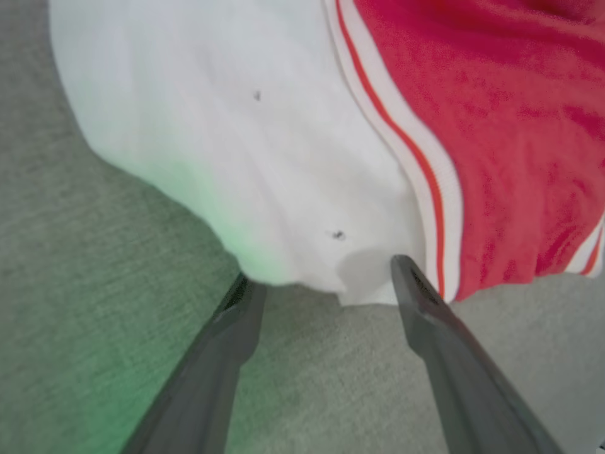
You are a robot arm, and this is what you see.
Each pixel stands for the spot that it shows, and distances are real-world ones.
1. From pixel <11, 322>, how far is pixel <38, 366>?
1.6 centimetres
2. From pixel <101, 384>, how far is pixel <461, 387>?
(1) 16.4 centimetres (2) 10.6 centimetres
2
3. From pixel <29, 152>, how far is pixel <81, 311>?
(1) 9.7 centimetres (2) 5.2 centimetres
2
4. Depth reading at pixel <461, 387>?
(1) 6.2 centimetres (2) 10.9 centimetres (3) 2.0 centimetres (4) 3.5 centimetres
1
